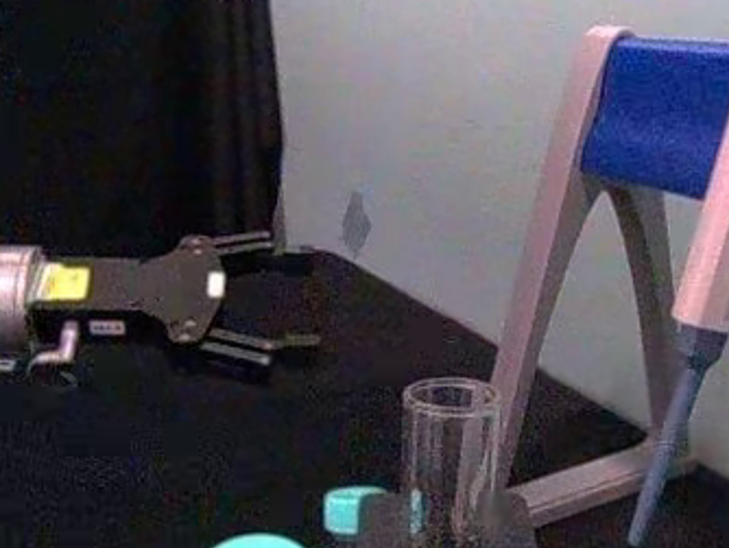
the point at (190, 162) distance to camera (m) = 1.107
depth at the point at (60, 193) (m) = 1.043
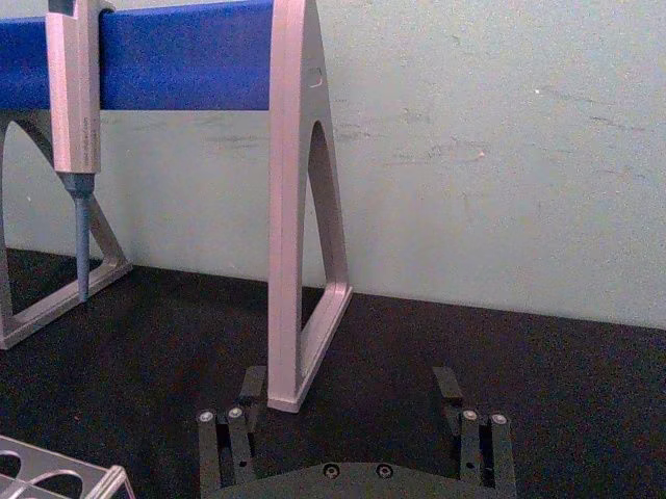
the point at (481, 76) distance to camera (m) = 0.338
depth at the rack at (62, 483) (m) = 0.246
